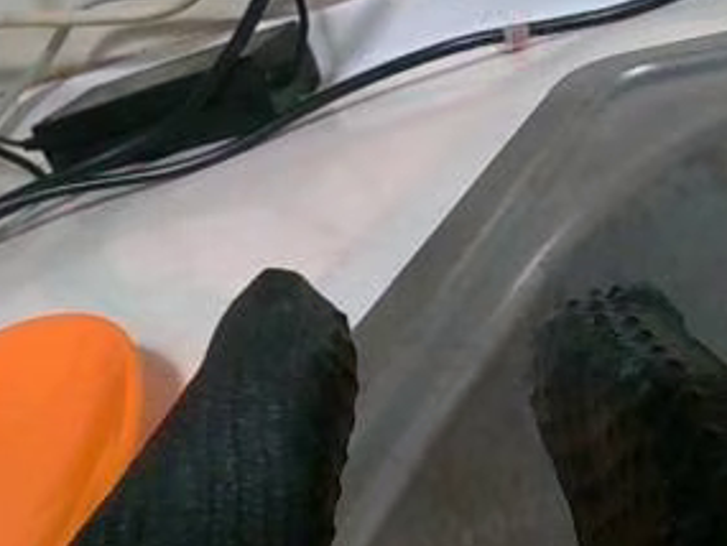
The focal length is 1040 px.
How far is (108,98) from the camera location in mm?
492

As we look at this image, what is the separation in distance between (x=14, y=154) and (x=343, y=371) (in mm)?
504

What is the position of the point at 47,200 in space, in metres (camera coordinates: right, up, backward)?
(-0.141, 0.032, -0.451)

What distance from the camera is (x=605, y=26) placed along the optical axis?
39.1 cm

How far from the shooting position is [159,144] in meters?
0.45

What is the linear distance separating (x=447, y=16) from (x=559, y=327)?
376 millimetres

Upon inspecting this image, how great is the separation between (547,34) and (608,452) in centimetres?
34.7

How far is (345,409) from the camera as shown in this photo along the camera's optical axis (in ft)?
0.28

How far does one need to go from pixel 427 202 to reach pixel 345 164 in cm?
6.6

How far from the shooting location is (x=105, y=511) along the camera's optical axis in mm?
67

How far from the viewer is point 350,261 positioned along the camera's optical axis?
28.4 cm

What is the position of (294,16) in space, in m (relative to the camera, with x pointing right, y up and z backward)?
(-0.035, 0.128, -0.501)

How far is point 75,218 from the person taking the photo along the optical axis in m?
0.42

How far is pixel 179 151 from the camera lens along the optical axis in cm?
45.1

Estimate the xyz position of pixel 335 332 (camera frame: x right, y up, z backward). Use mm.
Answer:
(-3, -6, -94)

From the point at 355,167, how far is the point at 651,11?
13.3 cm

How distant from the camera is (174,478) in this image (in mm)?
68
